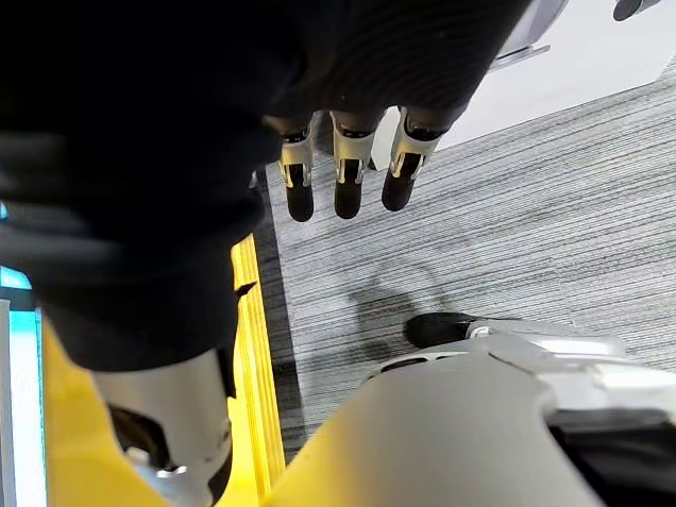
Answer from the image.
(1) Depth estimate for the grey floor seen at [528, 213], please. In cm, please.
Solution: 52.7 cm
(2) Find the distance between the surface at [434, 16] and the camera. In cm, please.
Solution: 5.4 cm
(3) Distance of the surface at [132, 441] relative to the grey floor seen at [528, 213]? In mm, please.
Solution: 587 mm
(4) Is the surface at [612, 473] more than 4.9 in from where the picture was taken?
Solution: no
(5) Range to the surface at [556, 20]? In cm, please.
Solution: 37.8 cm
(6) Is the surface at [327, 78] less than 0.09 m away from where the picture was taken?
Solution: yes
